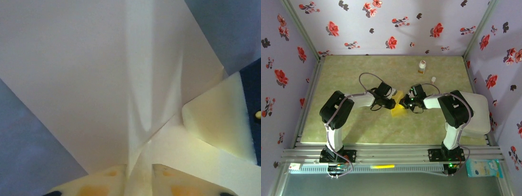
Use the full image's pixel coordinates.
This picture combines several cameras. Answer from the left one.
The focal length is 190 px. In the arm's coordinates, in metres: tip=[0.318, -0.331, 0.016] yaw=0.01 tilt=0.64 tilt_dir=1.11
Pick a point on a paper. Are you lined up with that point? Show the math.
Paper: at (80, 69)
Spot straight below the gripper: (137, 160)
Gap right in the image ≈ -0.030 m
Gap up in the image ≈ 0.045 m
Image right, in the arm's axes = (cos(yaw), sin(yaw)) = (cos(0.01), sin(0.01)) = (1.000, 0.010)
Image up, in the arm's axes = (-sin(yaw), cos(yaw)) = (-0.010, 1.000)
Move = gap right × image right + gap up × image up = -0.030 × (1.000, 0.010) + 0.045 × (-0.010, 1.000) = (-0.030, 0.045) m
Goal = tip + move = (0.318, -0.331) + (-0.030, 0.045) = (0.288, -0.286) m
Distance to move = √((-0.030)² + 0.045²) = 0.054 m
Lined up (within 0.02 m)? 0.054 ≥ 0.02, so no
